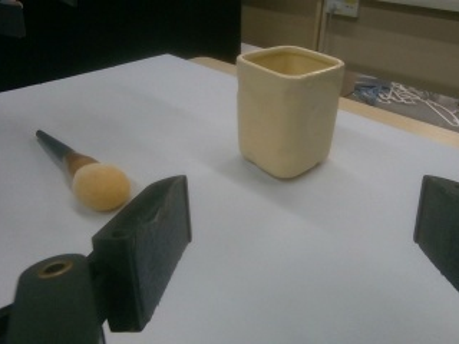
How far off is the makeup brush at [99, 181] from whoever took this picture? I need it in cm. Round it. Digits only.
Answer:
26
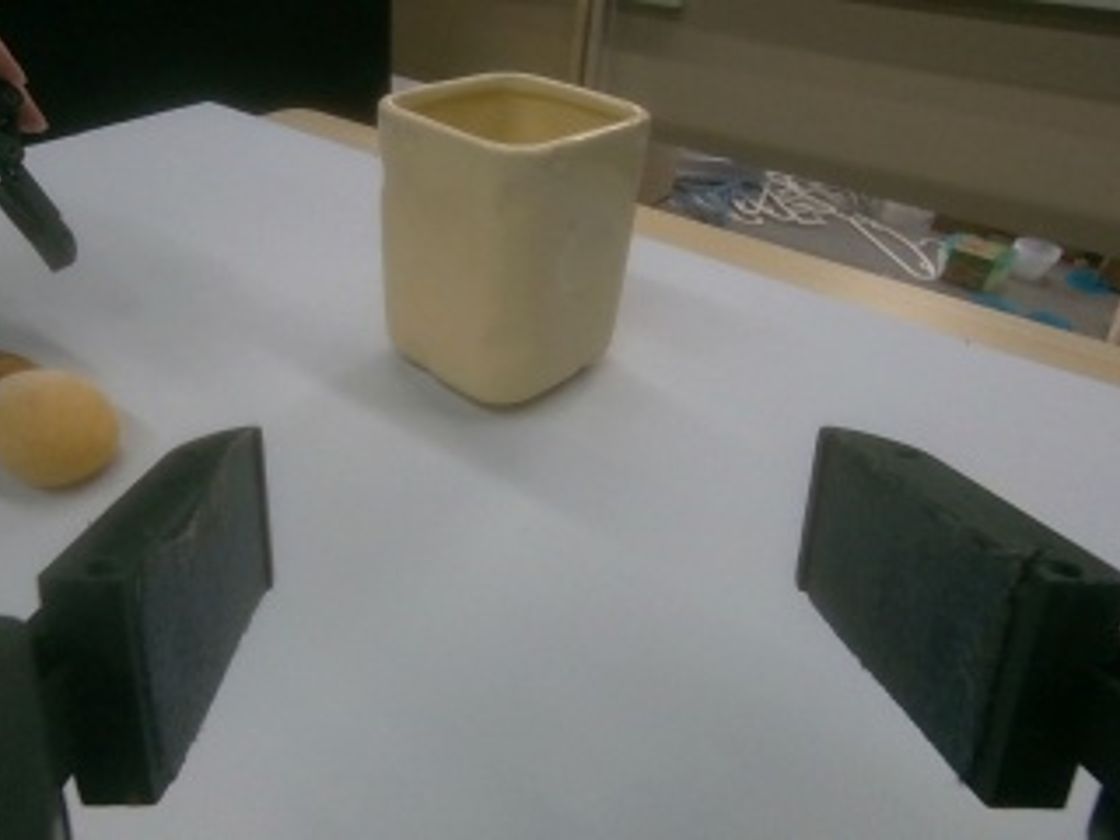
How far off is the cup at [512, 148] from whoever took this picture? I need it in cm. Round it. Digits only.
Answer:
25
